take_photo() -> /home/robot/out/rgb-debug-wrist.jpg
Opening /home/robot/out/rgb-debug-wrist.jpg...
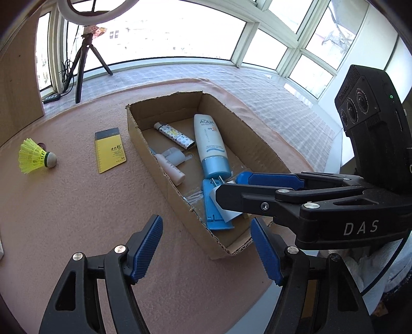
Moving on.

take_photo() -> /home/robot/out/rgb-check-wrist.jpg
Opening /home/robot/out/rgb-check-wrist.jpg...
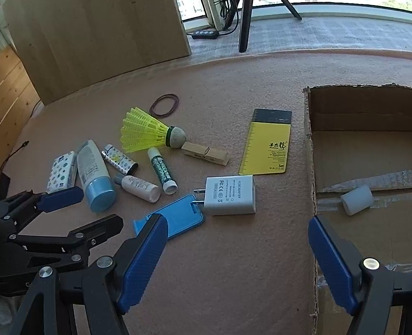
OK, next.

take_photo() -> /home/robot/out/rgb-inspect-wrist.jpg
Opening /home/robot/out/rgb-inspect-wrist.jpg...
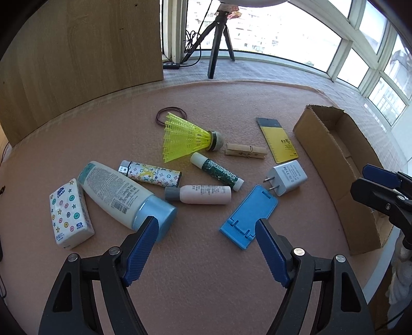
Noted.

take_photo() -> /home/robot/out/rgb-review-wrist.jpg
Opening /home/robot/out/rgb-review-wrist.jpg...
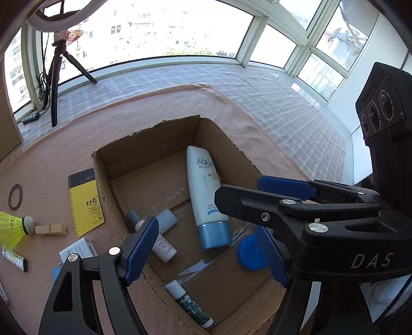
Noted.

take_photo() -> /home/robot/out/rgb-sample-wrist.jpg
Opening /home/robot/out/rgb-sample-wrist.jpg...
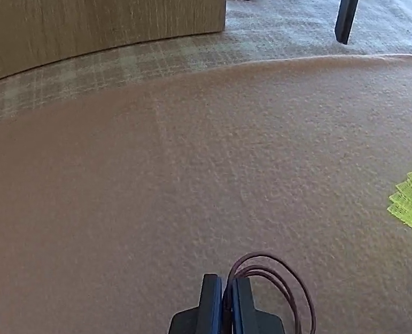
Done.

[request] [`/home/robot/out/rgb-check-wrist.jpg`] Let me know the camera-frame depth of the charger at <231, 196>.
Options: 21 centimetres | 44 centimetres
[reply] 21 centimetres
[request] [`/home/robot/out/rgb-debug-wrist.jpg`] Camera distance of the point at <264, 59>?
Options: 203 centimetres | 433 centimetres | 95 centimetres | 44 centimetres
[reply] 95 centimetres
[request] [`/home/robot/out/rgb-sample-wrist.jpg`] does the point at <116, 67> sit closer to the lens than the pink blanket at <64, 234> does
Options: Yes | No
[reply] No
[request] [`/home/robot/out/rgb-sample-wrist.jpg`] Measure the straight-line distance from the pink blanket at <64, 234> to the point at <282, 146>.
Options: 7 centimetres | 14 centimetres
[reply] 14 centimetres
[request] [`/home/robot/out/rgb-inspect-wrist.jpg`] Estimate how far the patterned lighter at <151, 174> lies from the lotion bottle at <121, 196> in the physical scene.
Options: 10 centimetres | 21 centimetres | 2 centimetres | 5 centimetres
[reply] 5 centimetres
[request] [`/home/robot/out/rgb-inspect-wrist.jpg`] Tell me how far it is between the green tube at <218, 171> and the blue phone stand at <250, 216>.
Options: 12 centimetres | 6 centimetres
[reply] 6 centimetres
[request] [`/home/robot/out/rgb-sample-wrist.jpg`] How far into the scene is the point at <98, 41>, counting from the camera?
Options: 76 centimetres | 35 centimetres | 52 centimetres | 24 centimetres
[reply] 24 centimetres
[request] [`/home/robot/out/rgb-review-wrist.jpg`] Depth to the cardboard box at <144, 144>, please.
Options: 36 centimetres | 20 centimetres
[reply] 20 centimetres
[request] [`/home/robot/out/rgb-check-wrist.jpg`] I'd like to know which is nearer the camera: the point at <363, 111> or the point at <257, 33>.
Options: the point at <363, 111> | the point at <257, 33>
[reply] the point at <363, 111>
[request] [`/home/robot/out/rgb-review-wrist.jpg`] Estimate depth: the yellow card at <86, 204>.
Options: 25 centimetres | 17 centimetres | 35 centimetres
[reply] 17 centimetres
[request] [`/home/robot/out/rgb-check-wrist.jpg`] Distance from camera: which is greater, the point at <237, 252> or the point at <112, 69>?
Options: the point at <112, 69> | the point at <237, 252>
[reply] the point at <112, 69>
